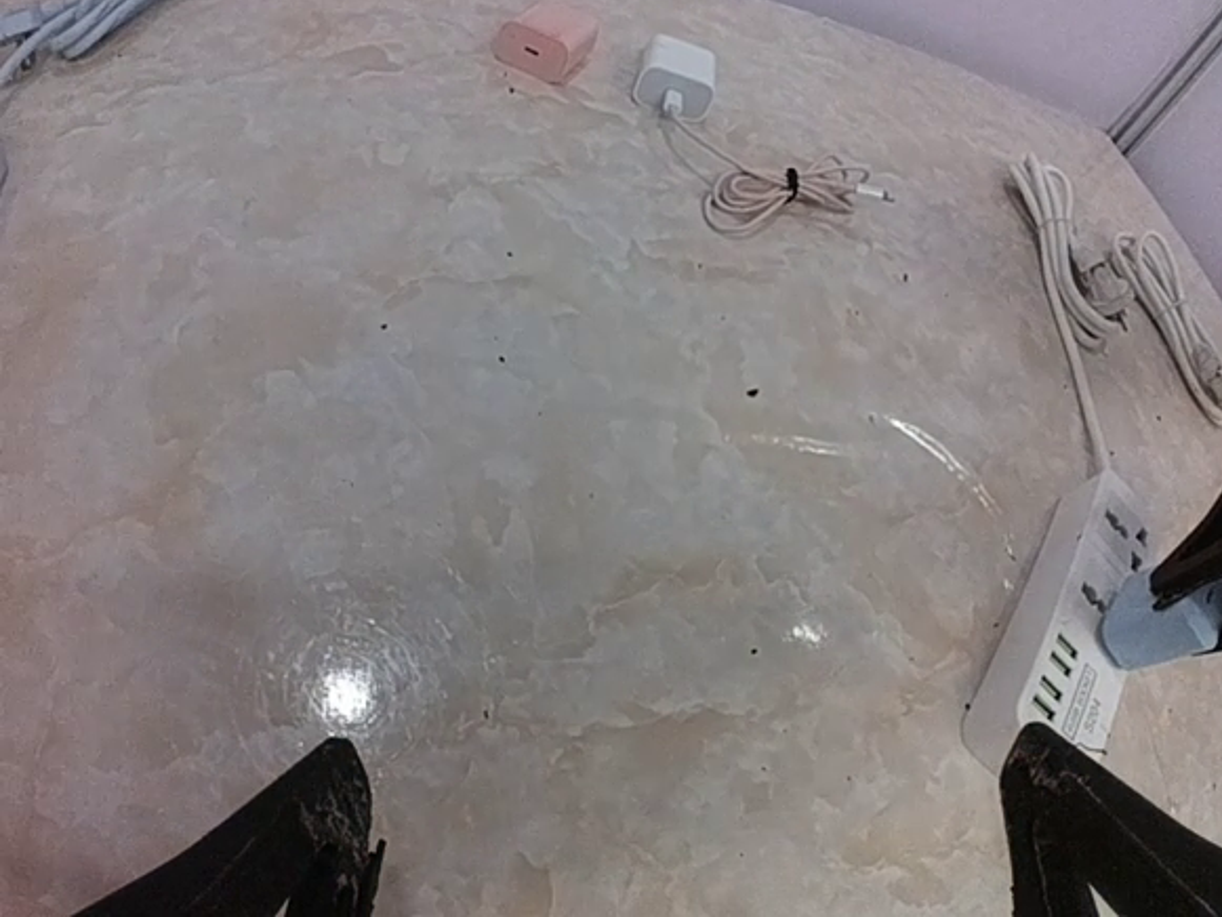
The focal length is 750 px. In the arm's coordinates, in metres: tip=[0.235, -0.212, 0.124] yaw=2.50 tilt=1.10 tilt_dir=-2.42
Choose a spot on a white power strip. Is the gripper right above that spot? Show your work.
White power strip: at (1054, 676)
Spot straight below the gripper: (527, 821)
Error right in the picture ≈ 0.185 m
Error up in the picture ≈ 0.042 m
Picture right, in the arm's axes = (cos(yaw), sin(yaw)) = (cos(2.50), sin(2.50)) = (-0.801, 0.598)
Picture up, in the arm's axes = (-sin(yaw), cos(yaw)) = (-0.598, -0.801)
Move = error right × picture right + error up × picture up = 0.185 × (-0.801, 0.598) + 0.042 × (-0.598, -0.801) = (-0.173, 0.077) m
Target = tip + move = (0.235, -0.212) + (-0.173, 0.077) = (0.062, -0.135) m
Distance to move = √((-0.173)² + 0.077²) = 0.189 m
Lined up (within 0.02 m)? 0.189 ≥ 0.02, so no
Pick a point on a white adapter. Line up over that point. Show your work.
White adapter: at (680, 66)
Spot straight below the gripper: (527, 821)
Error right in the picture ≈ 0.041 m
Error up in the picture ≈ 0.356 m
Picture right, in the arm's axes = (cos(yaw), sin(yaw)) = (cos(2.50), sin(2.50)) = (-0.801, 0.598)
Picture up, in the arm's axes = (-sin(yaw), cos(yaw)) = (-0.598, -0.801)
Move = error right × picture right + error up × picture up = 0.041 × (-0.801, 0.598) + 0.356 × (-0.598, -0.801) = (-0.246, -0.261) m
Target = tip + move = (0.235, -0.212) + (-0.246, -0.261) = (-0.011, -0.473) m
Distance to move = √((-0.246)² + (-0.261)²) = 0.359 m
Lined up before the move (within 0.02 m)? 0.359 ≥ 0.02, so no
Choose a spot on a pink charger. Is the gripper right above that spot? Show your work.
Pink charger: at (554, 34)
Spot straight below the gripper: (527, 821)
Error right in the picture ≈ -0.029 m (measured in the arm's xy plane; from this camera angle, the point appears right of the landing spot)
Error up in the picture ≈ 0.349 m
Picture right, in the arm's axes = (cos(yaw), sin(yaw)) = (cos(2.50), sin(2.50)) = (-0.801, 0.598)
Picture up, in the arm's axes = (-sin(yaw), cos(yaw)) = (-0.598, -0.801)
Move = error right × picture right + error up × picture up = -0.029 × (-0.801, 0.598) + 0.349 × (-0.598, -0.801) = (-0.185, -0.297) m
Target = tip + move = (0.235, -0.212) + (-0.185, -0.297) = (0.050, -0.509) m
Distance to move = √((-0.185)² + (-0.297)²) = 0.350 m
Lined up (within 0.02 m)? 0.350 ≥ 0.02, so no
